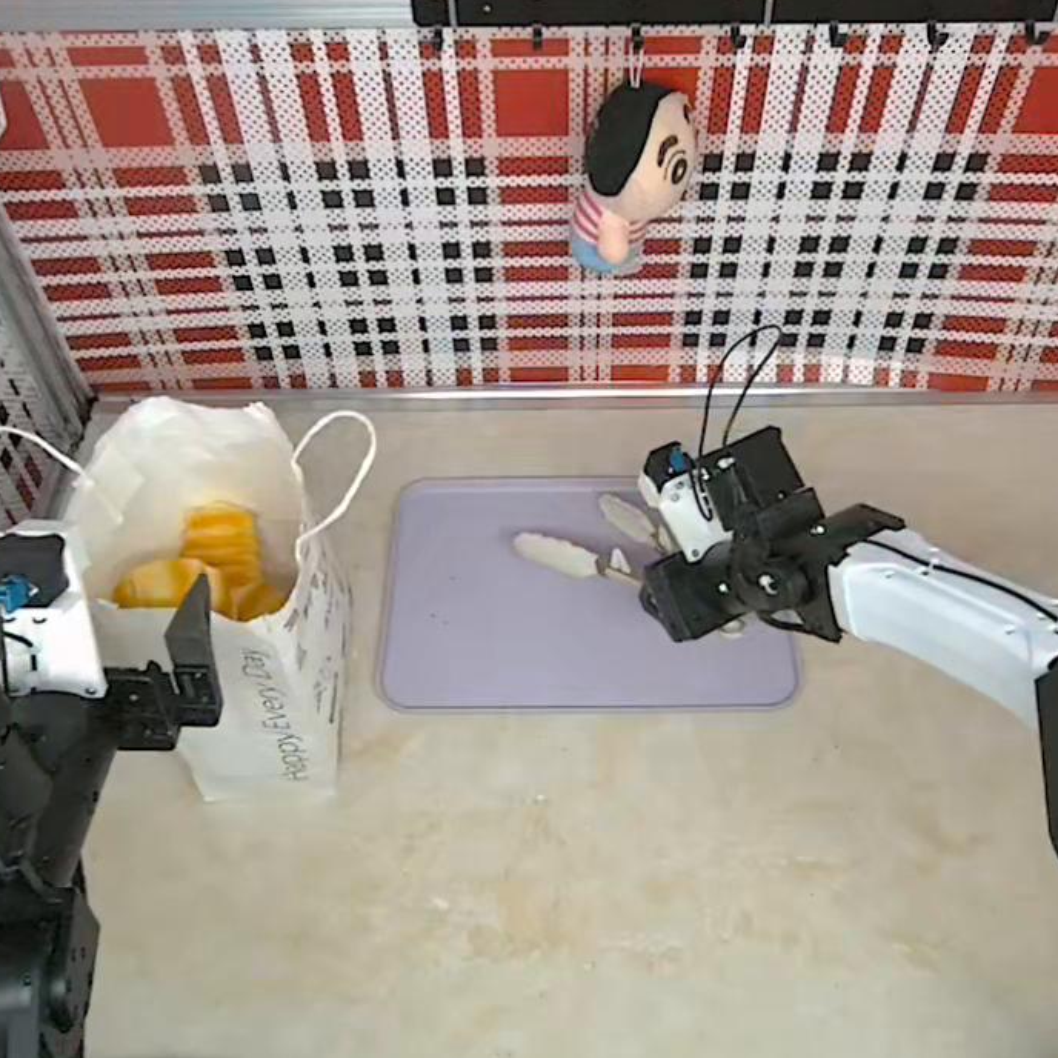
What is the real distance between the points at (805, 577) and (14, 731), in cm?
45.6
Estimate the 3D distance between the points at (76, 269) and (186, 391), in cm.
18.9
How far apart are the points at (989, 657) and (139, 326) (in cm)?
95.6
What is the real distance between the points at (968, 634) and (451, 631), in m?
0.551
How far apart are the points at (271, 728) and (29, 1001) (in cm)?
38.4
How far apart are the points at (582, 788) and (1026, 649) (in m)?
0.473
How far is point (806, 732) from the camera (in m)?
0.993
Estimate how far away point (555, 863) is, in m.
0.906
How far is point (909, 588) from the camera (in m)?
0.649
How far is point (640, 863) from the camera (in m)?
0.905
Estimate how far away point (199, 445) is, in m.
0.900
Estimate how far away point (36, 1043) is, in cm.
46.1
